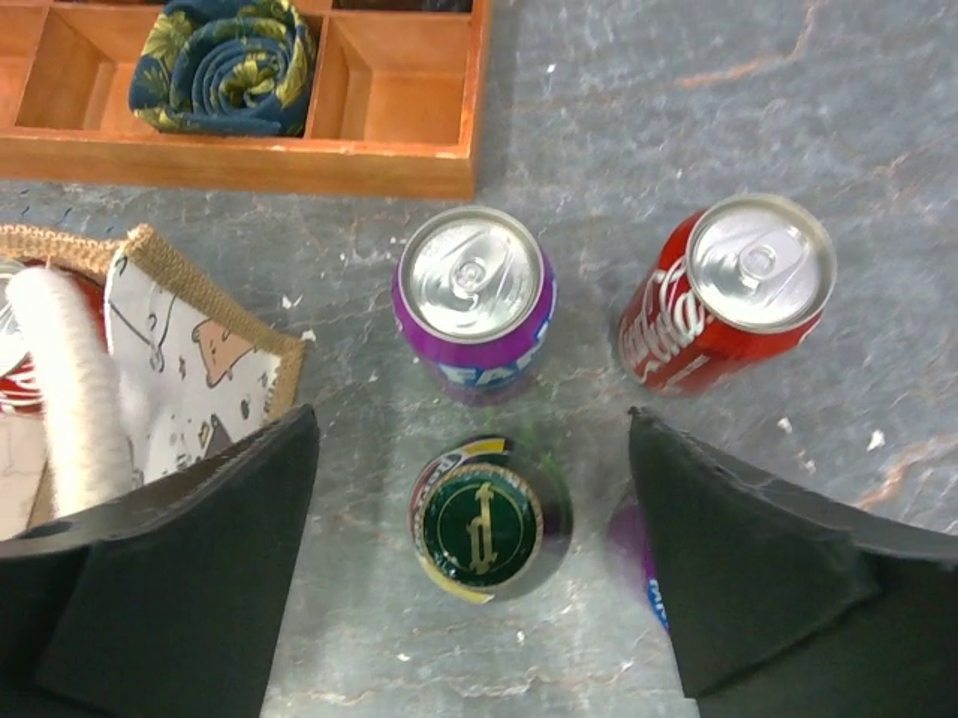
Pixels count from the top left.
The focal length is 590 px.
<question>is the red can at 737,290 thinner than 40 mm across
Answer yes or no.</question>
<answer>No.</answer>
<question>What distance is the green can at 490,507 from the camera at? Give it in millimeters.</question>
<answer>180</answer>
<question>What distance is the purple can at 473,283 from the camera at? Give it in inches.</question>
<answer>8.5</answer>
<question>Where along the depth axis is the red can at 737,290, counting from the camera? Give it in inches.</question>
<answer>8.3</answer>
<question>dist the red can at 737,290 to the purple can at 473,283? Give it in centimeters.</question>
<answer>9.6</answer>
